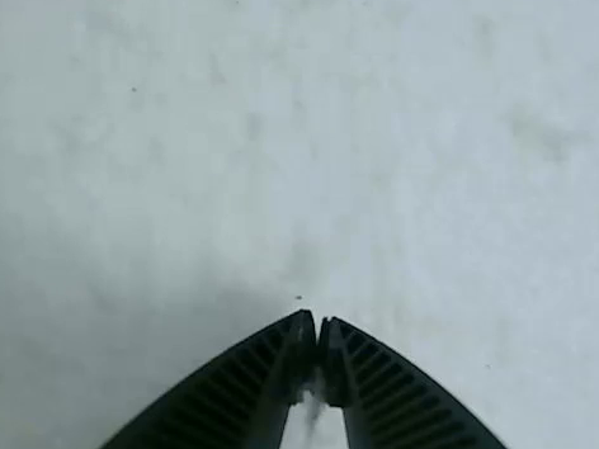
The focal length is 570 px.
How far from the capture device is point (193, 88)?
6.17 inches

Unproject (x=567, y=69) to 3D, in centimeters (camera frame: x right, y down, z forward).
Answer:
(8.3, -4.8, 17.2)

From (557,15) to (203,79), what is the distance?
10.9 cm

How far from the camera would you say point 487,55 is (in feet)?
0.553

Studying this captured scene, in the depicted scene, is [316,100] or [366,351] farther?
[316,100]

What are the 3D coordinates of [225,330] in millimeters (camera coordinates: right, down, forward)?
(-20, 28, 153)

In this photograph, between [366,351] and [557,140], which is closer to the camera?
[366,351]

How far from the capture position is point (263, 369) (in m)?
0.111

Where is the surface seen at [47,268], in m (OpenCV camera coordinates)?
(-0.062, 0.011, 0.147)

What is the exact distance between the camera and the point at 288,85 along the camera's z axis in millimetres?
161

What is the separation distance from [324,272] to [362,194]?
2.5 cm

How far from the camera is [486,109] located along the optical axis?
0.167 meters

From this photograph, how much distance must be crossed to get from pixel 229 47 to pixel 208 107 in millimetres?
18

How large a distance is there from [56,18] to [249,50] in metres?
0.049

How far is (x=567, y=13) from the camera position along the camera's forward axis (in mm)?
174

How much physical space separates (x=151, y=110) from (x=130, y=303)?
5.0 cm

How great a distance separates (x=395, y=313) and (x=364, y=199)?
34mm

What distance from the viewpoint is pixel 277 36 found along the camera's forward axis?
0.162m

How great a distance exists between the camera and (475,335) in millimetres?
166

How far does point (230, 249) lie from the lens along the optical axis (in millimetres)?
155

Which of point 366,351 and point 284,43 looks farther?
point 284,43
